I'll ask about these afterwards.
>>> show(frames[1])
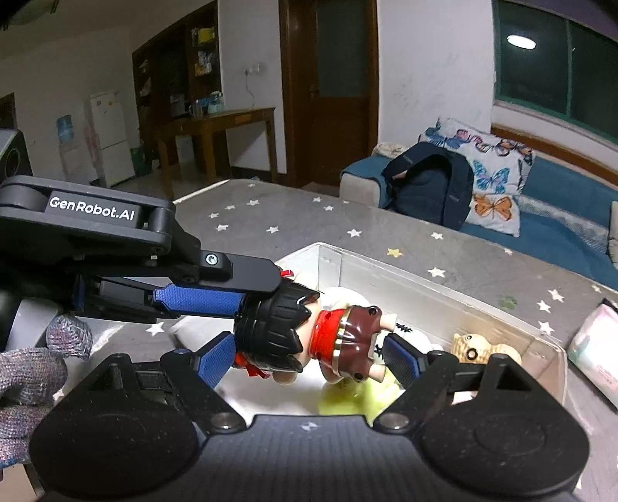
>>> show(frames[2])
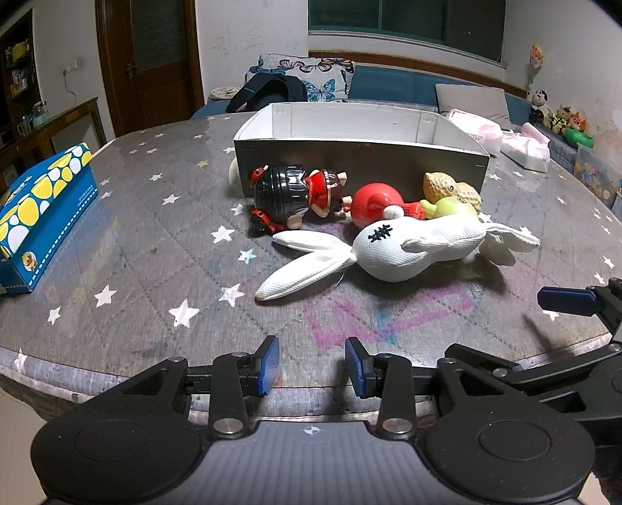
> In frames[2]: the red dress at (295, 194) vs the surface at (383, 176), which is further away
the surface at (383, 176)
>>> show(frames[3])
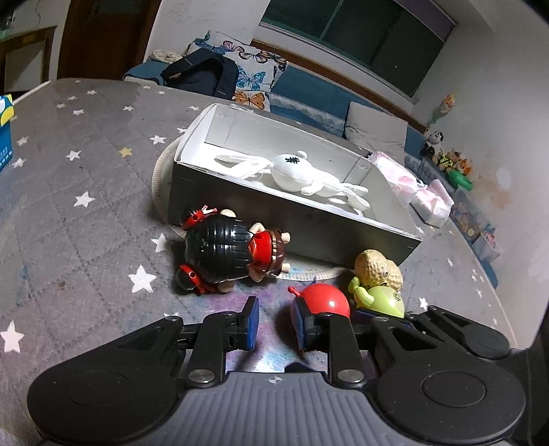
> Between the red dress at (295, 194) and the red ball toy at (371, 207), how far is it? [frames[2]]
6.7 centimetres
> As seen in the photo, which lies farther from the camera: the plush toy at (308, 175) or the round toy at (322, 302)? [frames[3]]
the plush toy
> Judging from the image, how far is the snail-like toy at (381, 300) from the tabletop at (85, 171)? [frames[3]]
35.1 centimetres
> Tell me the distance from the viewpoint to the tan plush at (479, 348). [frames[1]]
19.8 centimetres
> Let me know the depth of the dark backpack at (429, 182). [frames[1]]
113.1 centimetres
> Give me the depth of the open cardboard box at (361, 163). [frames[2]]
27.8 centimetres
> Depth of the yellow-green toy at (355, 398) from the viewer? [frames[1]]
18.1 centimetres
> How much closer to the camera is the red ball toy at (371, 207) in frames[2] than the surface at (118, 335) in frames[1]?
6.2 centimetres
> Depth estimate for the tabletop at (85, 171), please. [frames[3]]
23.2 centimetres
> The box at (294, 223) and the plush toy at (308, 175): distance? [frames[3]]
11.3 centimetres
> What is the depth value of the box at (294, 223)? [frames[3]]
23.7 centimetres
